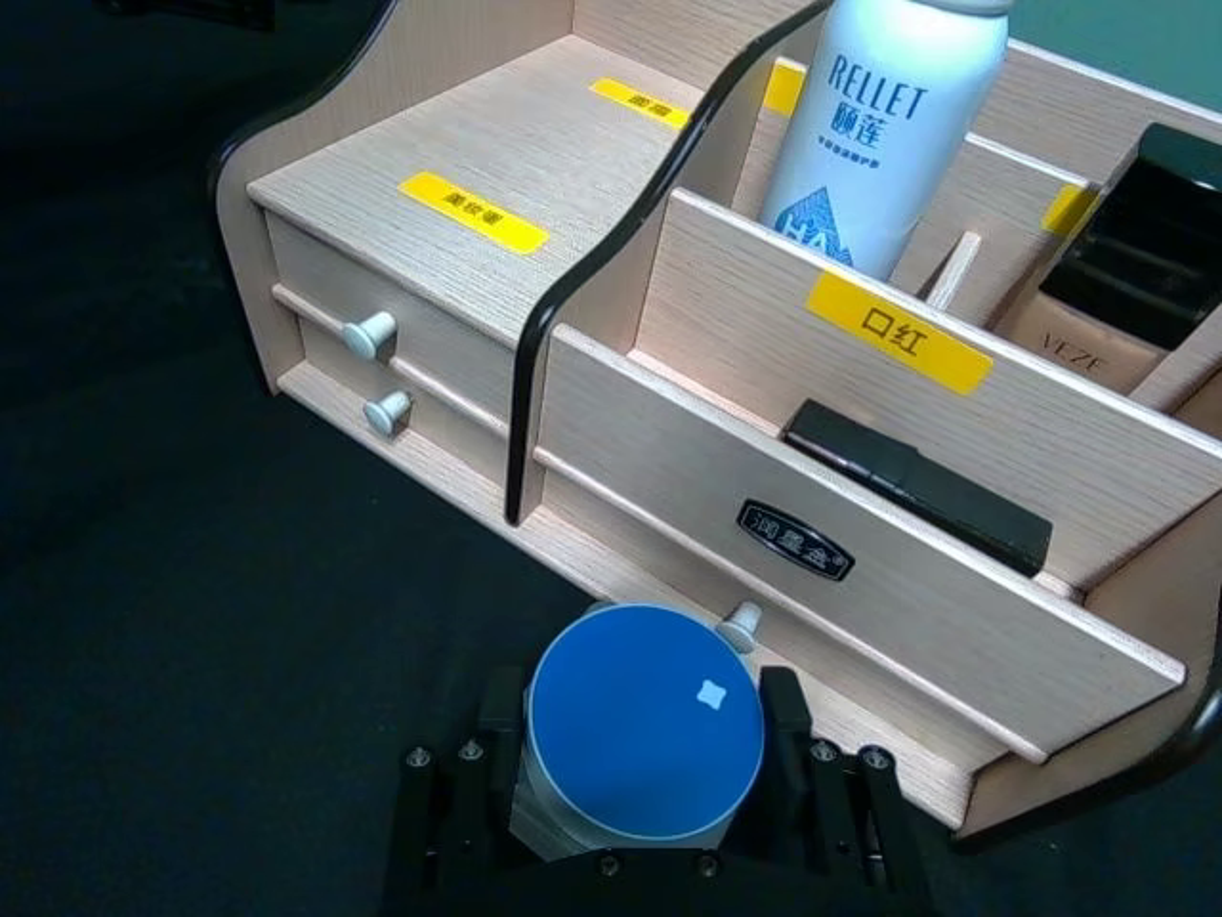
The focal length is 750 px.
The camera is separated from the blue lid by 14.7 cm.
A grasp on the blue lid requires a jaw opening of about 4.7 cm.
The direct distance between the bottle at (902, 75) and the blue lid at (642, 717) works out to 15.3 cm.
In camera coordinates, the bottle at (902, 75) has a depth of 17.1 cm.
